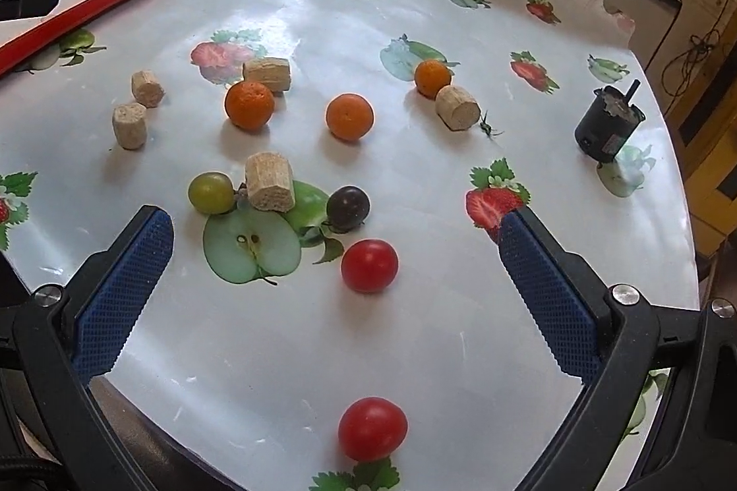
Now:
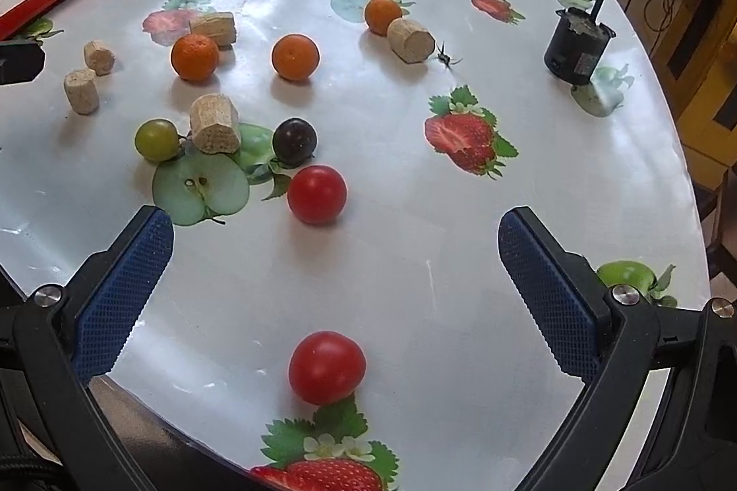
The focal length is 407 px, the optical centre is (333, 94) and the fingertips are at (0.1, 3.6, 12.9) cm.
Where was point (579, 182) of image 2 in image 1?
[598, 262]
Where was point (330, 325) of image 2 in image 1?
[376, 391]
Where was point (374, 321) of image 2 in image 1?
[413, 386]
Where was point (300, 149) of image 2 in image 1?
[354, 217]
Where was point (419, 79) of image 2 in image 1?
[462, 148]
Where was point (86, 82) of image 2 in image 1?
[137, 120]
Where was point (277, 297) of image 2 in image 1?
[326, 361]
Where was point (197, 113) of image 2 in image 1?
[255, 170]
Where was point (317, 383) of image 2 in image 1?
[364, 444]
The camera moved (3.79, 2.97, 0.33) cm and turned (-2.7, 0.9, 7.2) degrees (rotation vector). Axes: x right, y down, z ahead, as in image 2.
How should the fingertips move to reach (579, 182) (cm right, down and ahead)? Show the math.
Match in image 1: (598, 262)
Lens distortion: too large to triangulate
Depth by eye ≈ 26.5 cm
Right of the camera ≈ 18.8 cm
Down from the camera ≈ 6.7 cm
Offset = (right, down, depth) - fingertips = (18.8, 6.7, 26.5) - (0.1, 3.6, 12.9) = (18.7, 3.1, 13.6) cm
Between the fingers? no
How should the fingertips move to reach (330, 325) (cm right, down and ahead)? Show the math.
Match in image 1: (376, 391)
Lens distortion: too large to triangulate
Depth by eye ≈ 17.5 cm
Right of the camera ≈ -0.2 cm
Down from the camera ≈ 11.3 cm
Offset = (right, down, depth) - fingertips = (-0.2, 11.3, 17.5) - (0.1, 3.6, 12.9) = (-0.3, 7.7, 4.6) cm
Between the fingers? no
